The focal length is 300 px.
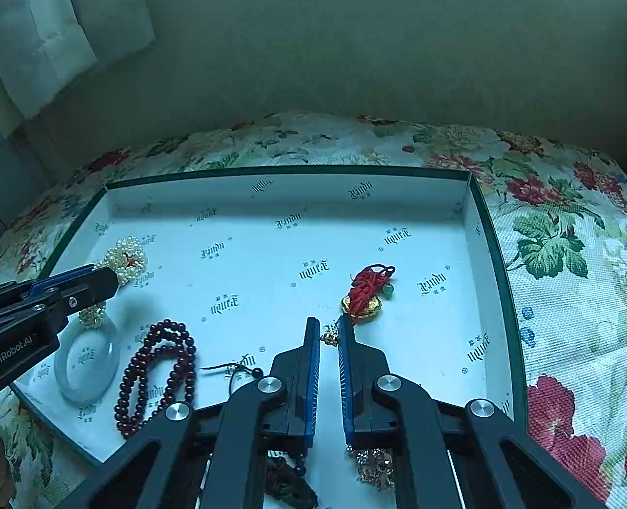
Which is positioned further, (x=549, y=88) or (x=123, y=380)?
(x=549, y=88)

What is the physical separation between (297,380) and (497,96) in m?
0.453

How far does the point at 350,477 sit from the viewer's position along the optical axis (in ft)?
0.348

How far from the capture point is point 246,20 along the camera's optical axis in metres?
0.309

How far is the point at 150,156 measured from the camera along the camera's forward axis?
1.265 ft

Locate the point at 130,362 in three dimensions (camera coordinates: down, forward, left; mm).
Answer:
(63, 142, 107)

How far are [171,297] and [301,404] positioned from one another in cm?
14.6

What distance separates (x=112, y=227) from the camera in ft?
0.820

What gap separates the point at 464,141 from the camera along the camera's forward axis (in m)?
0.299

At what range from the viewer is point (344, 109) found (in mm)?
390

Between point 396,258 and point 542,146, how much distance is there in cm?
30.6

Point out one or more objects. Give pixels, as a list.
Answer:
- thin chain (330, 339)

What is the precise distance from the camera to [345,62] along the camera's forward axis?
343mm

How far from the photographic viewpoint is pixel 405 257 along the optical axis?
0.594 ft

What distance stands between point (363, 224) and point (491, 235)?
88mm

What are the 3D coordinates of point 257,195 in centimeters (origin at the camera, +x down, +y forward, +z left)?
(-4.5, 22.4, 4.3)

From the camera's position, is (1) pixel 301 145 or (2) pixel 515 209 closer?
(2) pixel 515 209

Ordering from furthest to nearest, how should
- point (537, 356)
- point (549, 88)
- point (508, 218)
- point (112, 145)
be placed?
point (112, 145) > point (549, 88) > point (508, 218) > point (537, 356)
